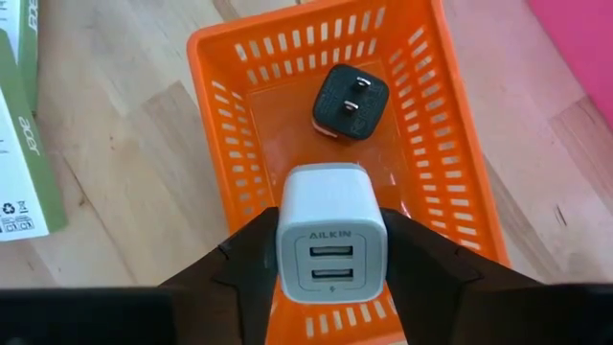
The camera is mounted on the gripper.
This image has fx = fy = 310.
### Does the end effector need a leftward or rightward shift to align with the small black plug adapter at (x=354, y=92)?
right

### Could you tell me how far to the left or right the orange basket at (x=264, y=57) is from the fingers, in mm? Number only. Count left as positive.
31

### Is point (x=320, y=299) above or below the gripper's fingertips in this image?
below

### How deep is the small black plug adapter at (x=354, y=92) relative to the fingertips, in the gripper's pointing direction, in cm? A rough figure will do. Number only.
6

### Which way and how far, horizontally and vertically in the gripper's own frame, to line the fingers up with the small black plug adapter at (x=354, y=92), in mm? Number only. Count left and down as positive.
-13, -38

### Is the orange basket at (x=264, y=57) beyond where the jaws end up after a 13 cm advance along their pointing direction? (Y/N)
N

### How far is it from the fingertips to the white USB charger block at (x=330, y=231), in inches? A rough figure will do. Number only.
1

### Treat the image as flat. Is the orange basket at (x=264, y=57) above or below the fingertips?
above

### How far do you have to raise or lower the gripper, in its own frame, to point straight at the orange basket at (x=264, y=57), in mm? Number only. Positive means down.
-54

